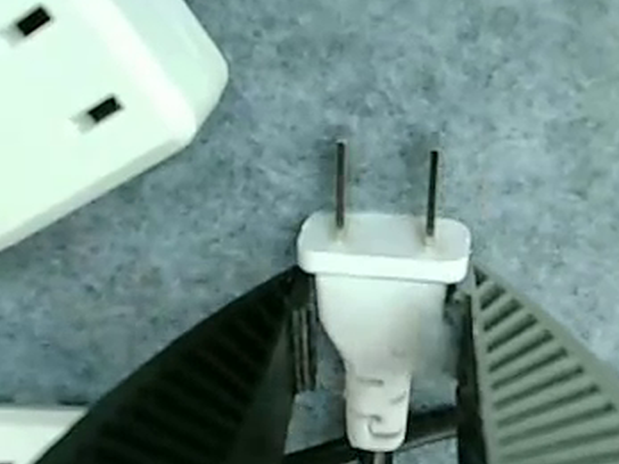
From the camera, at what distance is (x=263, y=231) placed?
12.2 cm

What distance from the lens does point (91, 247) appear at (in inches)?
4.94

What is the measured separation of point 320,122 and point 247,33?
1.6 cm

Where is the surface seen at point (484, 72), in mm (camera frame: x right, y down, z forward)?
(24, -22, 108)

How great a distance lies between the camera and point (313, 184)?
0.386ft

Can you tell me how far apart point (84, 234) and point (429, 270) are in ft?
0.171

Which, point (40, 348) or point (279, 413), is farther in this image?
point (40, 348)

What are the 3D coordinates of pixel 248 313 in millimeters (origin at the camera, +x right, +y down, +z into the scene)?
(-8, 11, 112)

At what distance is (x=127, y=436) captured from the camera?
94 mm

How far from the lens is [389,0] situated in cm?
10.4

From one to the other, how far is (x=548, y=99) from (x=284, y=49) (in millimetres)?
37

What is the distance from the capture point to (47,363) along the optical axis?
0.137 meters

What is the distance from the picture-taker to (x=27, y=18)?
0.086m

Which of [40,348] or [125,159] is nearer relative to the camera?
[125,159]

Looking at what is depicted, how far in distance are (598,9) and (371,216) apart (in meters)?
0.043

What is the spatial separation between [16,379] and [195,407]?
5.5cm

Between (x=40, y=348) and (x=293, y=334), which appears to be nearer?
(x=293, y=334)

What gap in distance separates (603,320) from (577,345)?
0.085 feet

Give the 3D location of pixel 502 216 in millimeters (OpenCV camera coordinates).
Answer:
(29, -2, 118)

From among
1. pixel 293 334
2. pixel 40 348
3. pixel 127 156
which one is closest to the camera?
pixel 127 156

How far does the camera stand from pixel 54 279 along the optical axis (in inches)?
5.07

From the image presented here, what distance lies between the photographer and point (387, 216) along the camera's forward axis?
0.390ft

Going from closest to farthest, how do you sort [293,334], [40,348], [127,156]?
[127,156], [293,334], [40,348]
